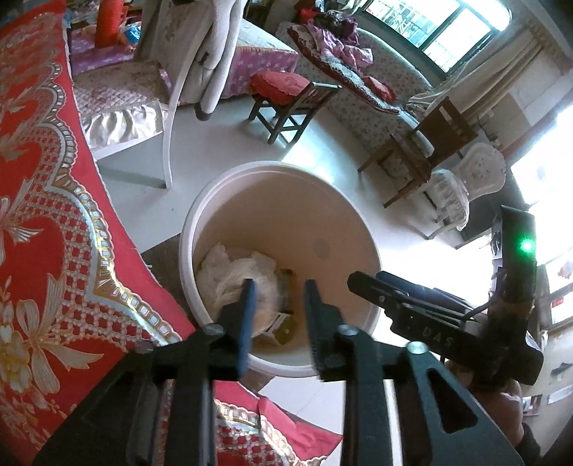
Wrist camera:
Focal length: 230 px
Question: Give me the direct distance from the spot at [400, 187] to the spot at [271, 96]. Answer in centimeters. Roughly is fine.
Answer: 145

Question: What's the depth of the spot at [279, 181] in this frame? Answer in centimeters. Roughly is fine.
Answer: 32

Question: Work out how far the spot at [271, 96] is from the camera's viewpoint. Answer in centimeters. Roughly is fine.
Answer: 111

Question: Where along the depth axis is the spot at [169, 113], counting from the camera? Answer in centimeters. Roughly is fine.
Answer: 61

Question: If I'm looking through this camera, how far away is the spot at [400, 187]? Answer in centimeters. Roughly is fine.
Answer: 194

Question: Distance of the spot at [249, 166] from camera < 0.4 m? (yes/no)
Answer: Yes

